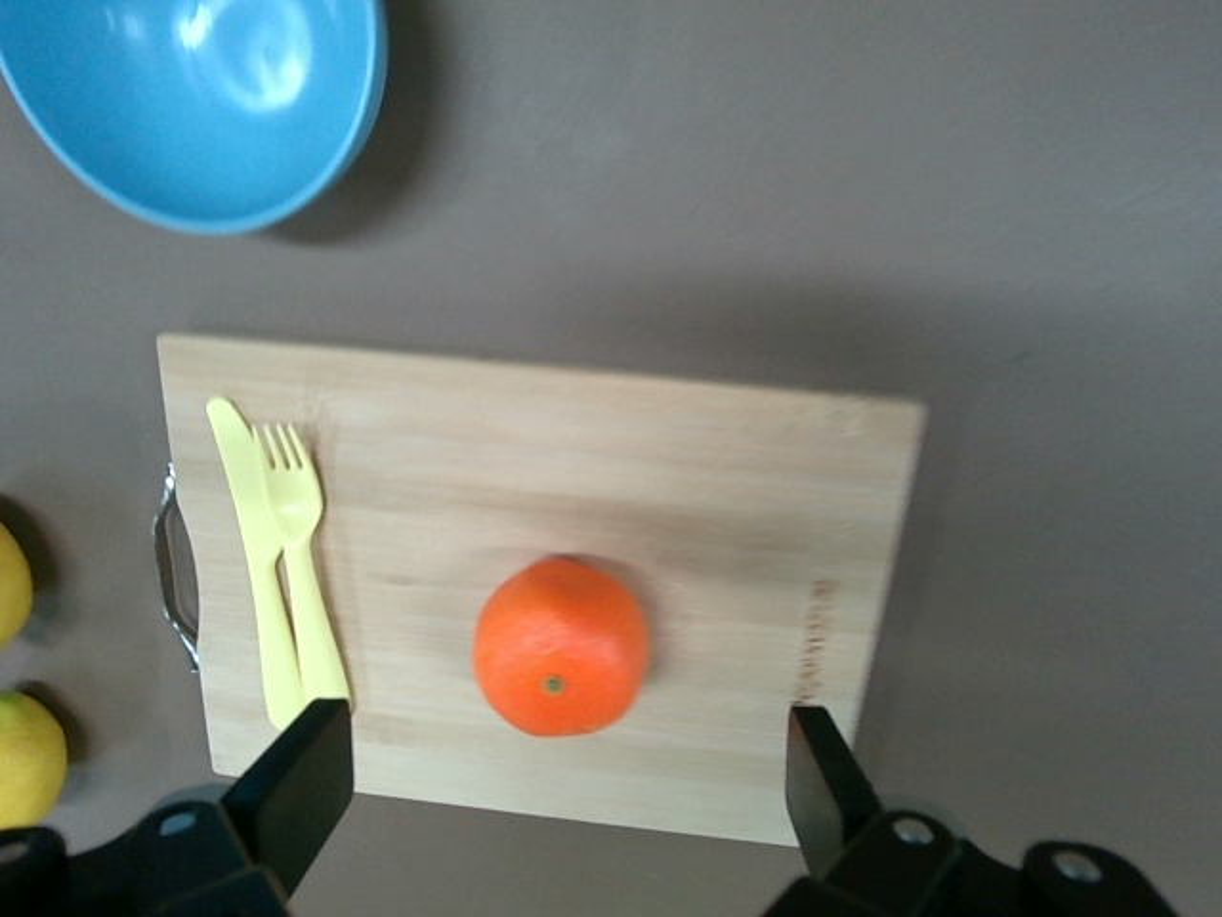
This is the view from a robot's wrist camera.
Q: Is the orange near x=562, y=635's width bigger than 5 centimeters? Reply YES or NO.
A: YES
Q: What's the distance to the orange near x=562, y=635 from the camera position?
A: 29.1 centimeters
